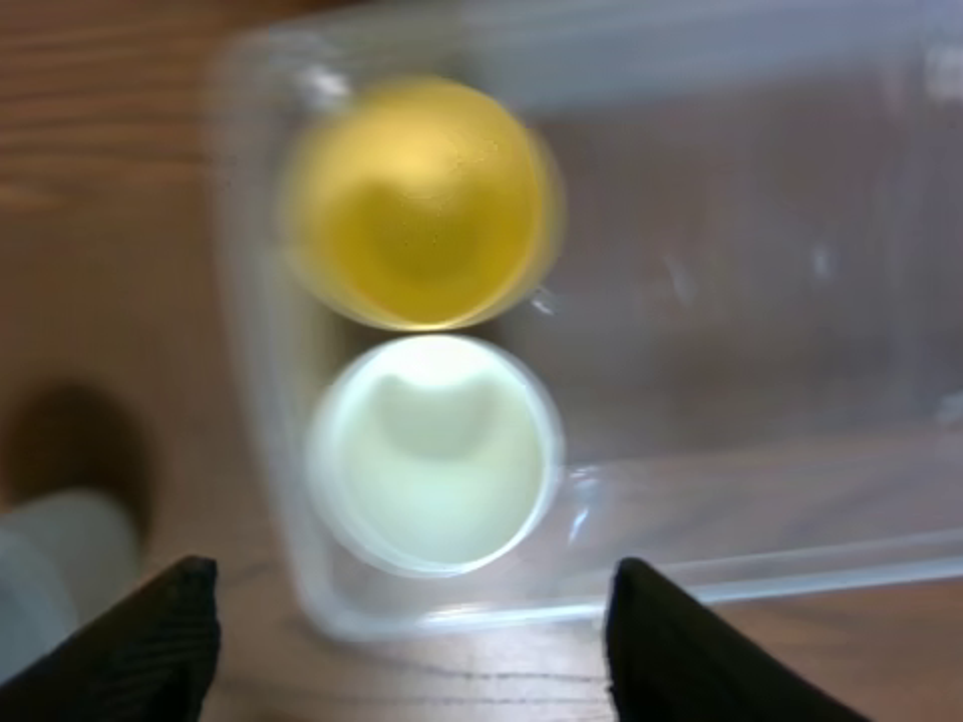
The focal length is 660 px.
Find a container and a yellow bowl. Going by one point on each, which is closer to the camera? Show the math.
Container: at (769, 331), depth: about 28.8 cm
Yellow bowl: at (418, 191), depth: about 20.6 cm
Comparison: 20.6 < 28.8
Closer: yellow bowl
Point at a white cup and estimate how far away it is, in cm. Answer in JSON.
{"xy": [3, 558], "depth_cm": 24.2}
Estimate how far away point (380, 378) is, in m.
0.206
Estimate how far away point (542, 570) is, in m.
0.307
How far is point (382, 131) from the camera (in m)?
0.200
